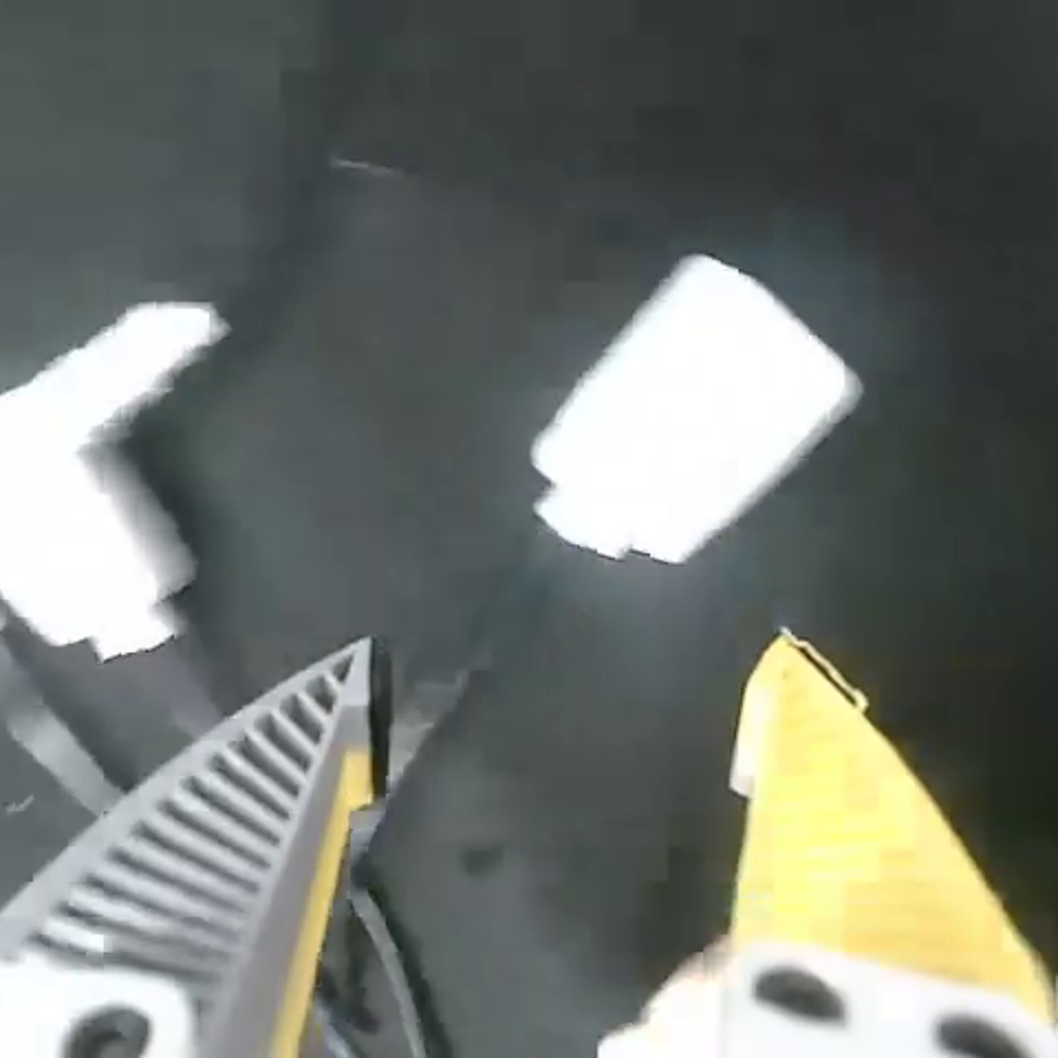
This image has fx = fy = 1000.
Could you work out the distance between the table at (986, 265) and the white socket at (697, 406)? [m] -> Just about 0.059 m.
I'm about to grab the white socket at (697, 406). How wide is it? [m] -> Just about 0.042 m.
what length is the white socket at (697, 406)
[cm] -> I'd say 6.2 cm.
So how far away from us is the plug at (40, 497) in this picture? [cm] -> Depth: 19.9 cm.
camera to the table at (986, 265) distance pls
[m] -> The depth is 0.190 m.
